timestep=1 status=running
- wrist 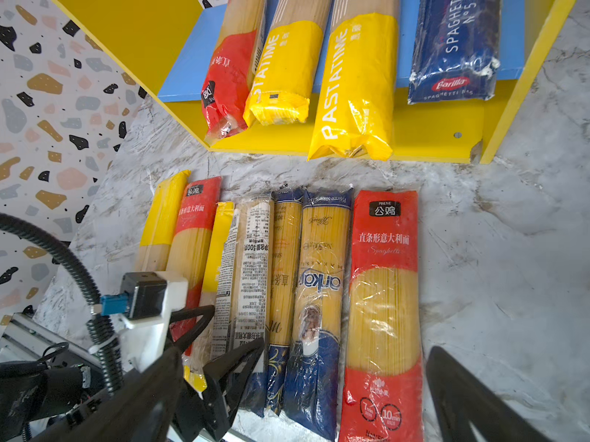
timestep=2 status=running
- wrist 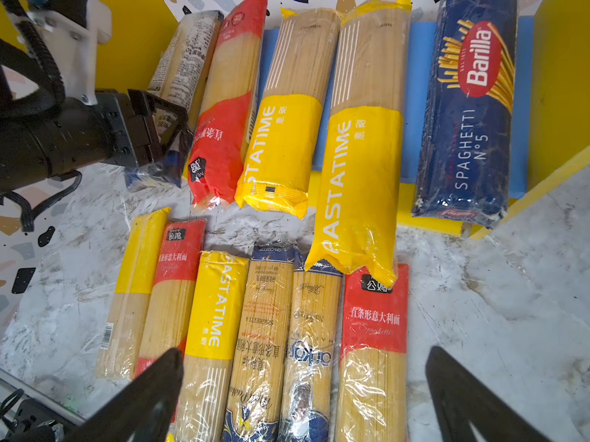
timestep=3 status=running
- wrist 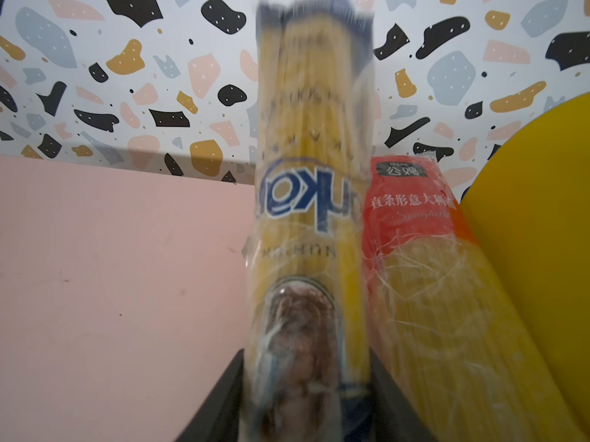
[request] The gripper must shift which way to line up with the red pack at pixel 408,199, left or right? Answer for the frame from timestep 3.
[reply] right
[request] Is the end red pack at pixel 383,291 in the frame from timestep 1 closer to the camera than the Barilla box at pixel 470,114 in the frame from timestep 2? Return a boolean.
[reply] false
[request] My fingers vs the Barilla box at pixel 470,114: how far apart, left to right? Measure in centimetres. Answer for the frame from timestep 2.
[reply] right 14.0 cm
